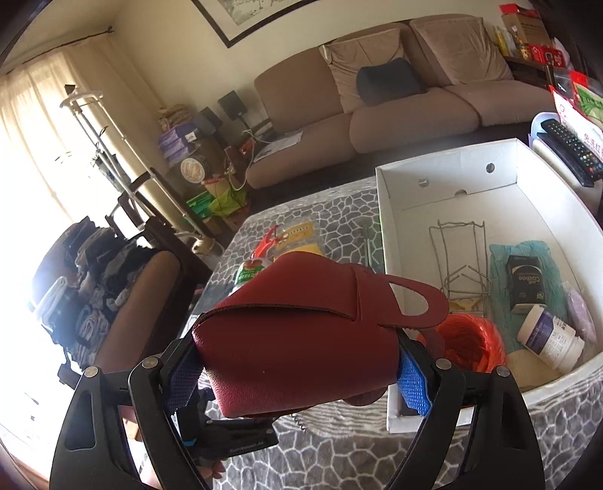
1. Who is nearer to the camera, the red pouch at pixel (x=302, y=339) or the point at (x=254, y=427)?
The red pouch at pixel (x=302, y=339).
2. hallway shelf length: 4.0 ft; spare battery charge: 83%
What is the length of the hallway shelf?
4.0 ft
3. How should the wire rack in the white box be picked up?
Grip it by one of its sturdier wires and lift it slowly so it doesn't snag or bend.
4. Distance between the red pouch at pixel (x=302, y=339) and the white box at pixel (x=433, y=189) please
~40.5 cm.
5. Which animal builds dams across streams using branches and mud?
The beaver
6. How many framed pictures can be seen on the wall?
There is one framed picture on the wall.
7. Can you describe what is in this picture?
A gripper holds a dark red pouch over a table with a stone-patterned cover, beside an open white box of small items, with a brown sofa and a pile of clothes in the background.
